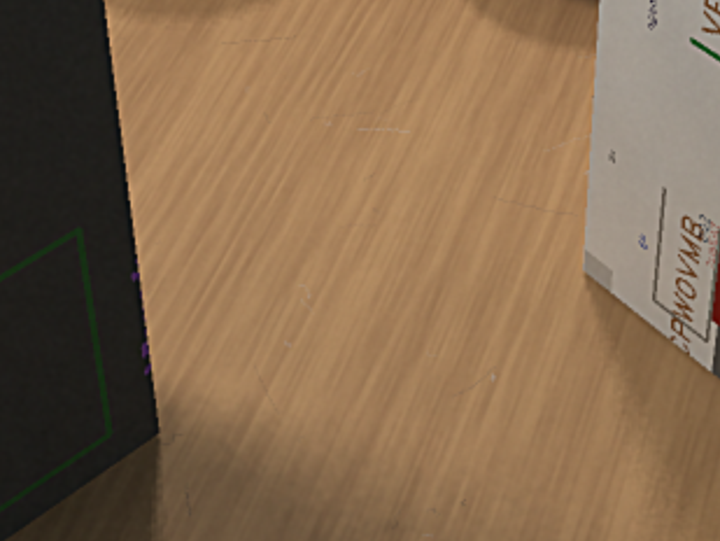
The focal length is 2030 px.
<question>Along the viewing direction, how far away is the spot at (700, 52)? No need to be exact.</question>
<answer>36 centimetres.</answer>
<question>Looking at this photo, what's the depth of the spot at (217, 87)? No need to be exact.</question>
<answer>47 centimetres.</answer>
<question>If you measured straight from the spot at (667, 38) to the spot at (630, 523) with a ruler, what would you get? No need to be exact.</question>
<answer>9 centimetres.</answer>
